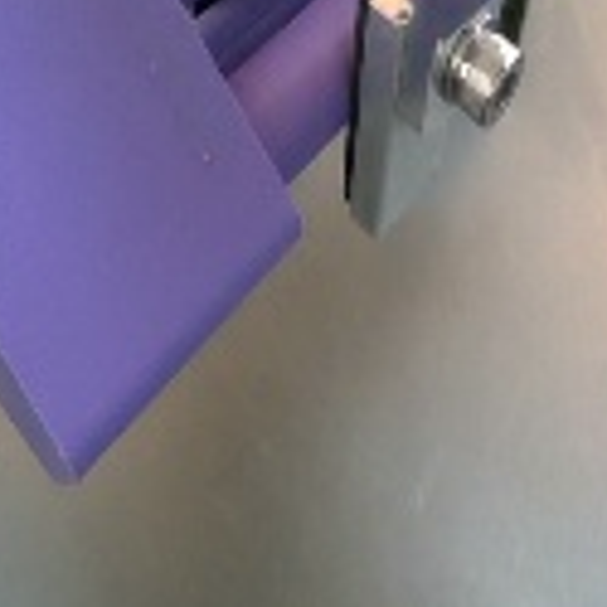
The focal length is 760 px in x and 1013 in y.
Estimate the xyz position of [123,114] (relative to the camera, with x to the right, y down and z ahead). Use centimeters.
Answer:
(-2.3, -1.8, 9.4)

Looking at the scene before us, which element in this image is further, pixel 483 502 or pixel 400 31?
pixel 483 502

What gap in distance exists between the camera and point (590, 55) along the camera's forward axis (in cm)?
28.9

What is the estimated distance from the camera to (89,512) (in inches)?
8.26

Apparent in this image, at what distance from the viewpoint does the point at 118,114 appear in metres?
0.094

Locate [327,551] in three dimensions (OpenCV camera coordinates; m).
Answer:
(0.006, 0.049, 0.206)

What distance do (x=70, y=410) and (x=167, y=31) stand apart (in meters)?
0.039

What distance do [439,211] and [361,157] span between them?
0.137 metres

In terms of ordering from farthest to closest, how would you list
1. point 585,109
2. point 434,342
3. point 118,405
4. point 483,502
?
1. point 585,109
2. point 434,342
3. point 483,502
4. point 118,405

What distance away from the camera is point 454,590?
20.2cm

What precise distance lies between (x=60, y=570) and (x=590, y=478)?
0.146 metres

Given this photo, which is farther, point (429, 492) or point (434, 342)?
point (434, 342)

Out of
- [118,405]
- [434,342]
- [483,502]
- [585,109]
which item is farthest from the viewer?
[585,109]

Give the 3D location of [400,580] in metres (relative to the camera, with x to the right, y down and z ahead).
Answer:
(0.025, 0.054, 0.203)

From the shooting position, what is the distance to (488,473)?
0.709 feet

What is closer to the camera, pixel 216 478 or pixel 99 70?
pixel 99 70

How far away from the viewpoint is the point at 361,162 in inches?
4.91

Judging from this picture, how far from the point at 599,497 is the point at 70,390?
16.9 centimetres

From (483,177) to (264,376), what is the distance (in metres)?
0.095

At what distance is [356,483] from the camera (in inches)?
8.44

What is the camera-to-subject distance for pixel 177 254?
3.75 inches

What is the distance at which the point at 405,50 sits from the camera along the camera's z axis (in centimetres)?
10.7
